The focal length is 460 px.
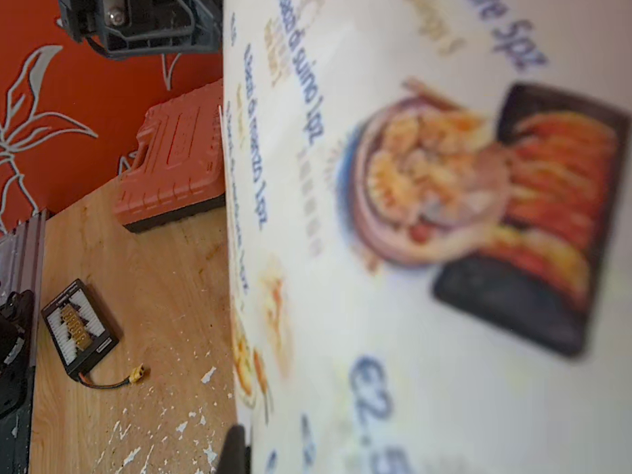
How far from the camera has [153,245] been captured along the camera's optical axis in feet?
2.194

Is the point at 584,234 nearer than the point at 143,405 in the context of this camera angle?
Yes

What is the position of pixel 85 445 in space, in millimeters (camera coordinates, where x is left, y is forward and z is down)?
(258, 497, 215)

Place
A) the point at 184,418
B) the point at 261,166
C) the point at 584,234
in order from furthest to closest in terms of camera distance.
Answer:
the point at 184,418, the point at 261,166, the point at 584,234

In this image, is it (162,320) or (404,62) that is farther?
(162,320)

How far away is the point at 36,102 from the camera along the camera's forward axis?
2.401 ft

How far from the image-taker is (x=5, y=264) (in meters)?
0.767

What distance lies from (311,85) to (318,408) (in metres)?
0.046

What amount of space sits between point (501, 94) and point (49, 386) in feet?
2.145

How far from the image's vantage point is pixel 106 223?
2.433 feet

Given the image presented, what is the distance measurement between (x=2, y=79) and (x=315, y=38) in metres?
0.840

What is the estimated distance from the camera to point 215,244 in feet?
2.050

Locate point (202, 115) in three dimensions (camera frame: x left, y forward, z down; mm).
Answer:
(194, 738, -193)

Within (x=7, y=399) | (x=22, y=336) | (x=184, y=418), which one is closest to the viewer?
(x=184, y=418)

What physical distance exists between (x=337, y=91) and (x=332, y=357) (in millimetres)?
36

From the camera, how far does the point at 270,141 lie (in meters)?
0.081

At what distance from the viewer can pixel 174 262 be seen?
62.8cm

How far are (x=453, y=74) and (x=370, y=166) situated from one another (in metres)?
0.015

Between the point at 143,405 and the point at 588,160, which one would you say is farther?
the point at 143,405

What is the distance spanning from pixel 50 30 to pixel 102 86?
4.76 inches

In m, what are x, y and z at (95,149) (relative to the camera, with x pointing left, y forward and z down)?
(0.431, 0.828, -0.158)

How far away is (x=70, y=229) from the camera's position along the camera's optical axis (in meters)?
0.768

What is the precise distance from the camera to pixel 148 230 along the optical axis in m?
0.693
